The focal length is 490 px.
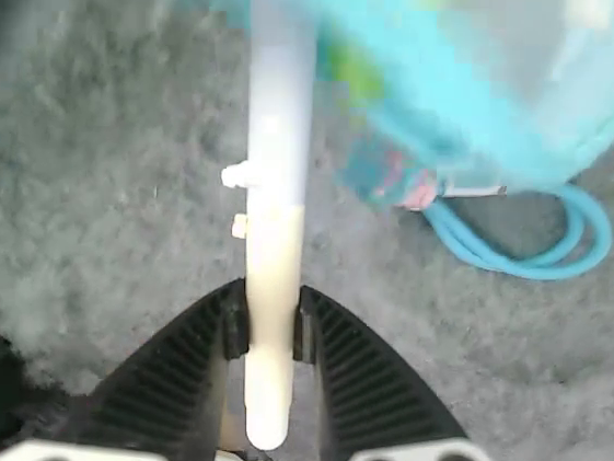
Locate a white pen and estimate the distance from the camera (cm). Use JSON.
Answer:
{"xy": [276, 156], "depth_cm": 11.0}

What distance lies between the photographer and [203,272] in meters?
0.215

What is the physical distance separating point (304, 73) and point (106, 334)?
182 mm

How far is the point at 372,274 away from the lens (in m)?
0.212

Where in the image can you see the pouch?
[461,80]

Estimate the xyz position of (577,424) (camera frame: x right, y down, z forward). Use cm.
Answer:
(13.9, 10.0, 25.6)

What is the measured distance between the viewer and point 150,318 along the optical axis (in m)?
0.230

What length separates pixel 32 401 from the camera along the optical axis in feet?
0.821

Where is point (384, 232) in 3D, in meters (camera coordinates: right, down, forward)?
(0.032, 0.001, 0.201)

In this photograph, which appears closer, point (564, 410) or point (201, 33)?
point (201, 33)

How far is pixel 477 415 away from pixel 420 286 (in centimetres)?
9.0

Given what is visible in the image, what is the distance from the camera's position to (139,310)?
22.8 centimetres

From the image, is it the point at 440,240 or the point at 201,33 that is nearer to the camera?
the point at 201,33

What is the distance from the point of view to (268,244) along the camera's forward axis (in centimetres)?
11.9

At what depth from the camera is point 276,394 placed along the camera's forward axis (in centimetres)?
14.1

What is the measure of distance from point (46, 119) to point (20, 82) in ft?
0.048

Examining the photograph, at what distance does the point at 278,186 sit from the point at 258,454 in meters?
0.216

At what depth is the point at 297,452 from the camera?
0.276m
